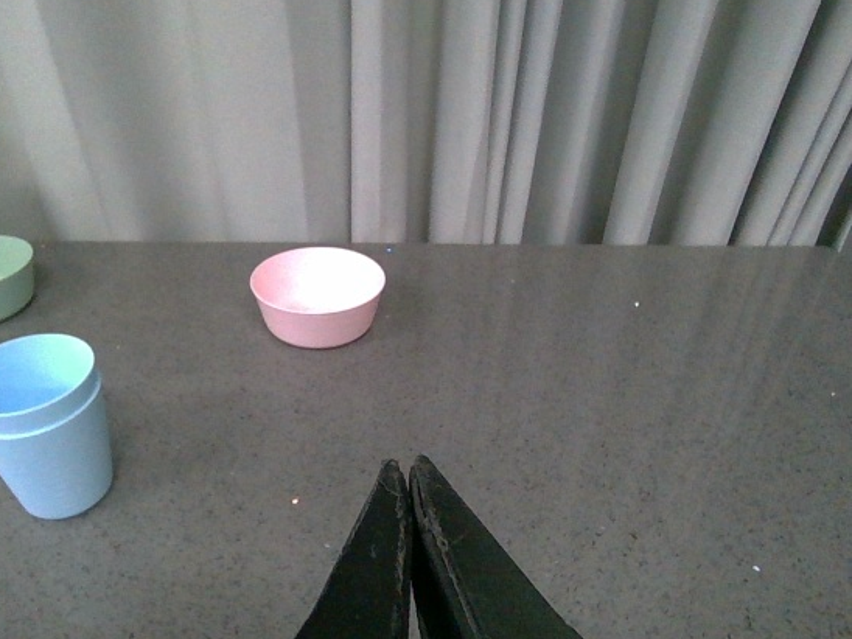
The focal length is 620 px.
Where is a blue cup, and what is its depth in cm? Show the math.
Position in the image: (45, 467)
Edges: (7, 342), (84, 510)
Size in pixels = sqrt((84 - 7)**2 + (510 - 342)**2) = 185 px
Physical size ~ 11.4 cm
Distance = focal length * physical size / size in pixels = 620 * 11.4 / 185 = 38.2 cm
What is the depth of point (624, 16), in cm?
60.5
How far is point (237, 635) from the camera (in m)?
0.32
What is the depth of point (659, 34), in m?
0.61
